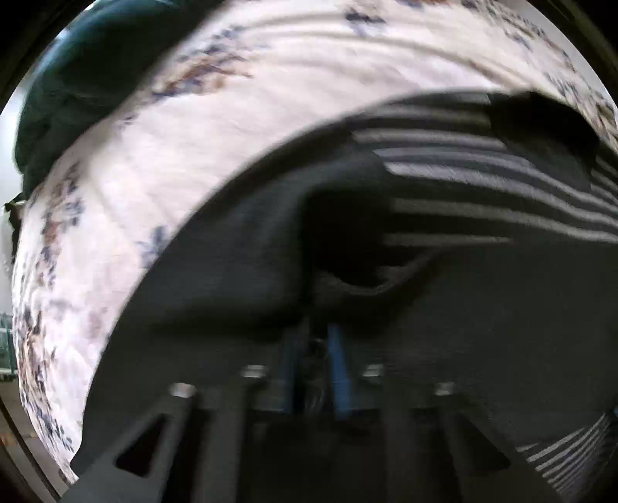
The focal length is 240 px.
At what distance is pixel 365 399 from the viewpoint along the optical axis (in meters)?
0.066

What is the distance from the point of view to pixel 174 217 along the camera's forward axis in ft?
0.431

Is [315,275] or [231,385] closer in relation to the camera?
[231,385]

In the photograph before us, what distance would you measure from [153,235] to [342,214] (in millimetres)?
123

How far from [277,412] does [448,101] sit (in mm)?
209

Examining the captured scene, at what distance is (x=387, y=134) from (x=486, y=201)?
0.235 feet

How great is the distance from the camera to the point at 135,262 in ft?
0.425

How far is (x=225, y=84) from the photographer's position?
6.15 inches

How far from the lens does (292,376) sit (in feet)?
0.258

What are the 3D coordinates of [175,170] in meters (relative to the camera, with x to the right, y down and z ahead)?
(-0.101, -0.066, 0.140)

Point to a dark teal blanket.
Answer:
(77,73)

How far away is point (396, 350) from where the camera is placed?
0.104 metres

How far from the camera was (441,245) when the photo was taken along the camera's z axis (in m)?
0.110

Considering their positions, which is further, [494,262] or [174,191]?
[174,191]

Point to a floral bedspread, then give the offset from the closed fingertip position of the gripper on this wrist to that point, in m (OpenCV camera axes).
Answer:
[216,128], offset (-0.072, -0.134, 0.013)

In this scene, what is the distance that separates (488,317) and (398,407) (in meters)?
0.079

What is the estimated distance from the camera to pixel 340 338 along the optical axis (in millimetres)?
101

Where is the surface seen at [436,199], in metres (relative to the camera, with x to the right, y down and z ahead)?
(0.064, -0.033, 0.110)
